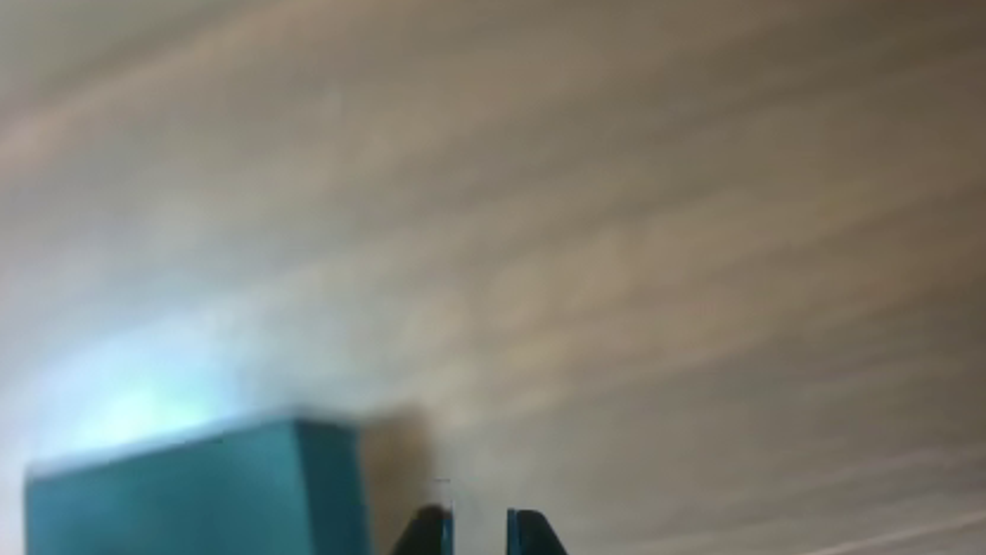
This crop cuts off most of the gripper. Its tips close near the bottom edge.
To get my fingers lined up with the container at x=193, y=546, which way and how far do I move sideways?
Left by 16.9 centimeters.
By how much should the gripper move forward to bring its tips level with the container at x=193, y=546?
26.3 centimeters.
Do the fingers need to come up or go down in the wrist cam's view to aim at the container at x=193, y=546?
Down.
